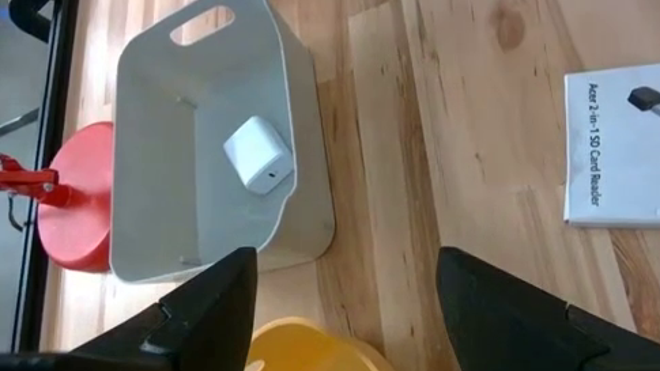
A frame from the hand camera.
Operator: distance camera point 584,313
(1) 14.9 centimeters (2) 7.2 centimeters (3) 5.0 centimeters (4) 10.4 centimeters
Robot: (2) 7.2 centimeters
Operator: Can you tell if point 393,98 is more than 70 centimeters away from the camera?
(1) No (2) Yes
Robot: (1) No
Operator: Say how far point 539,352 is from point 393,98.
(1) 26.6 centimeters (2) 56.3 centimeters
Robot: (1) 26.6 centimeters
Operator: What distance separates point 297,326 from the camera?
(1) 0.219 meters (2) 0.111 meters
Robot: (1) 0.219 meters
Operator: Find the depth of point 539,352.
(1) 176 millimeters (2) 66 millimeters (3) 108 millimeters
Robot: (2) 66 millimeters
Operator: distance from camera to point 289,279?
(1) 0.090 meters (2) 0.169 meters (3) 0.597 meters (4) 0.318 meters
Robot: (4) 0.318 meters
